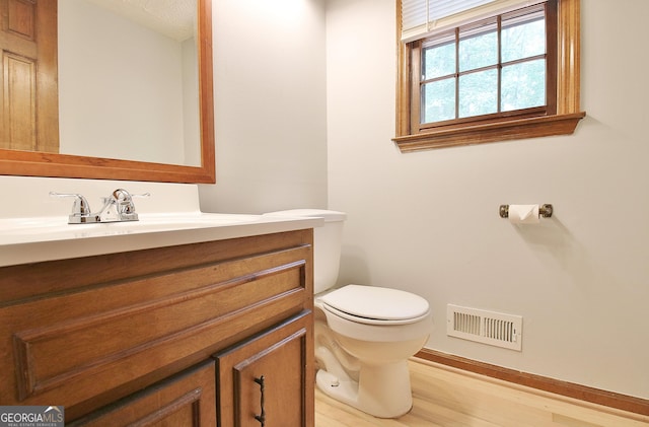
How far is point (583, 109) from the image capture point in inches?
50.6

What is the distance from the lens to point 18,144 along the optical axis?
813 mm

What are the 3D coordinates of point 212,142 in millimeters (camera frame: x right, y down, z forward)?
(-454, -288, 1266)

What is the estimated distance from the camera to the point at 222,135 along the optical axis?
134cm

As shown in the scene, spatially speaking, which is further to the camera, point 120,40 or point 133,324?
point 120,40

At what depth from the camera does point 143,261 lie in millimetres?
505

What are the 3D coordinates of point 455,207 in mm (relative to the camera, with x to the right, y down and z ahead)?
(658, -30, 1564)

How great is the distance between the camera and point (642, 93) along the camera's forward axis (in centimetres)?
119

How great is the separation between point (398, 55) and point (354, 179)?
707mm

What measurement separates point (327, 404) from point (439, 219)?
3.33 feet

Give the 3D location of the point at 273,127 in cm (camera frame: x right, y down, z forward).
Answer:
(-26, -44, 158)

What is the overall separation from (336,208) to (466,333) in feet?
3.20

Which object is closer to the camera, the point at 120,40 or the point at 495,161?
the point at 120,40

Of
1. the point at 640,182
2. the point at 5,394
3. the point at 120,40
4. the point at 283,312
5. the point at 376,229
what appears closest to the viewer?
the point at 5,394

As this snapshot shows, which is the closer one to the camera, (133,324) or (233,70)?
(133,324)

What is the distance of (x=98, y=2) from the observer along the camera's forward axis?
0.97 meters

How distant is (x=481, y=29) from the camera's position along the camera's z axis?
154 cm

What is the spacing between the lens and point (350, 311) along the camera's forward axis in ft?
3.88

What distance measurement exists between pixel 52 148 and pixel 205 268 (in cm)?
66

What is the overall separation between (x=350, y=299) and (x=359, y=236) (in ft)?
1.96

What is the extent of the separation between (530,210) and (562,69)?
0.61 meters

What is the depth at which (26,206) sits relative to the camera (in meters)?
0.80

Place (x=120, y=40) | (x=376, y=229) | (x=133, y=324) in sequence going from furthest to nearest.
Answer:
(x=376, y=229) > (x=120, y=40) > (x=133, y=324)
